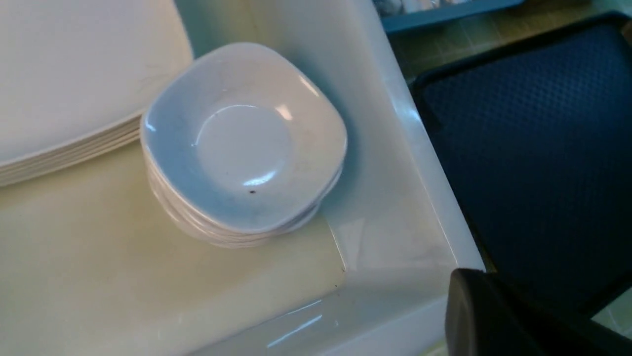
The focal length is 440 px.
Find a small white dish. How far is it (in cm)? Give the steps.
Pixel: (244, 132)
Edges: (181, 74), (309, 207)
Apparent size = √((309 − 181)² + (207 − 74)²) = 185 px
Actual size ≈ 12.6 cm
Depth = focal length × actual size / apparent size = 440 × 12.6 / 185 = 30.0 cm
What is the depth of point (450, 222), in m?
0.283
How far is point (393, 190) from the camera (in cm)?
31.0
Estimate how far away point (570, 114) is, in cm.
54.2
